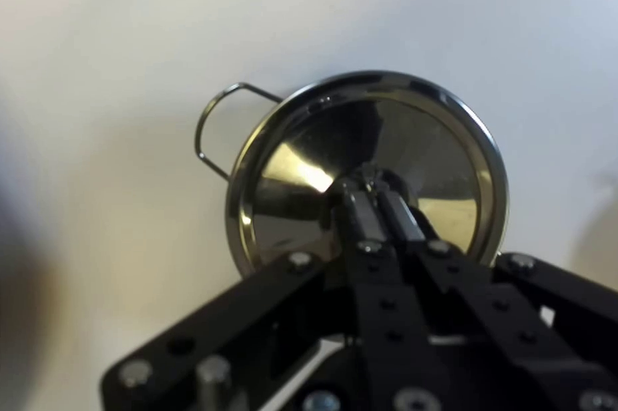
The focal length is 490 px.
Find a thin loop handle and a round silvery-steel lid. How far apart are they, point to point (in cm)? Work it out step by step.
Thin loop handle: at (236, 86), depth ≈ 22.5 cm
Round silvery-steel lid: at (378, 118), depth ≈ 18.1 cm
Offset across the image ≈ 6.0 cm
Depth offset = 22.5 − 18.1 = 4.4 cm
Distance = √(offset across the image² + depth offset²) = √(6.0² + 4.4²) = 7.4 cm
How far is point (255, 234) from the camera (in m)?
0.188
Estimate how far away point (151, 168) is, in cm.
23.2
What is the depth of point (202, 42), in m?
0.220
